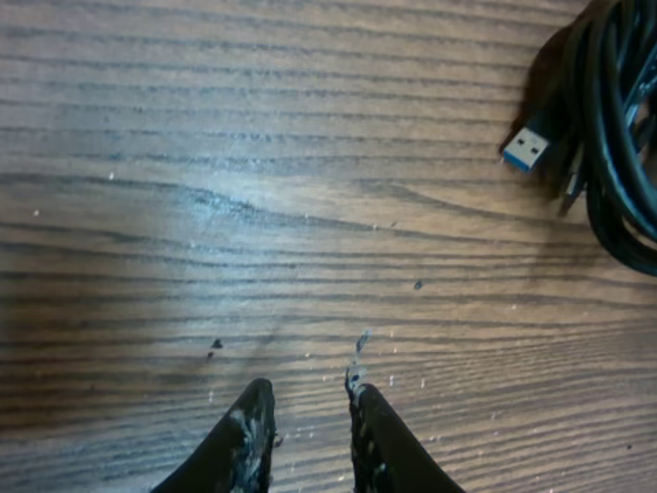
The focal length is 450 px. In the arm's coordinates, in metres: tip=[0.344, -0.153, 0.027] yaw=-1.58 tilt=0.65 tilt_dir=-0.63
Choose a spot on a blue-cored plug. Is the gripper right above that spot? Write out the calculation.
Blue-cored plug: at (530, 147)
Where the gripper would land: (263, 369)
Error right in the picture ~ 0.099 m
Error up in the picture ~ 0.076 m
Picture right, in the arm's axes = (cos(yaw), sin(yaw)) = (cos(-1.58), sin(-1.58)) = (-0.009, -1.000)
Picture up, in the arm's axes = (-sin(yaw), cos(yaw)) = (1.000, -0.009)
Move = error right * picture right + error up * picture up = 0.099 * (-0.009, -1.000) + 0.076 * (1.000, -0.009) = (0.075, -0.100) m
Goal = tip + move = (0.344, -0.153) + (0.075, -0.100) = (0.419, -0.253) m
Length of the move = sqrt(0.075**2 + (-0.100)**2) = 0.125 m
Lined up (within 0.02 m)? 0.125 >= 0.02, so no
